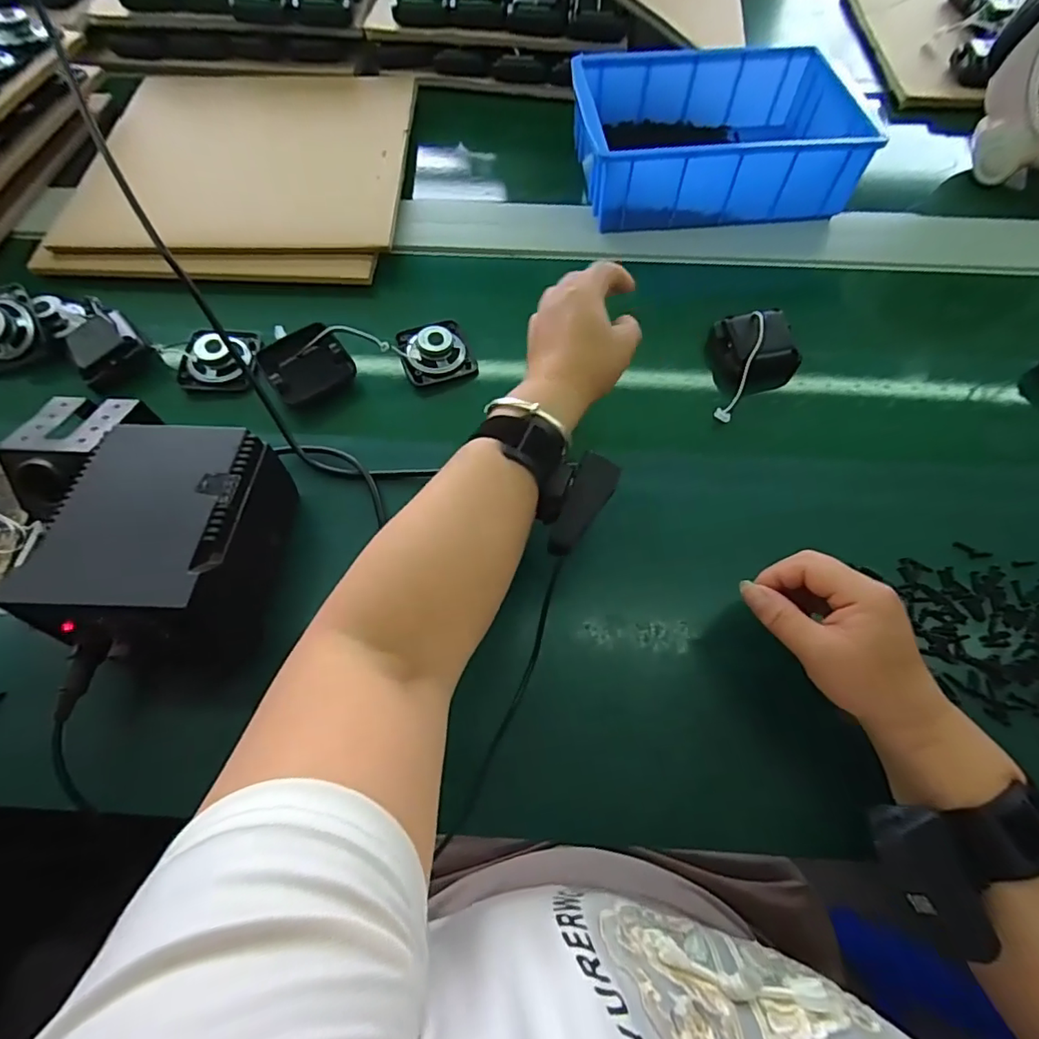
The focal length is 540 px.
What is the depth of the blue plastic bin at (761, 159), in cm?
60.7
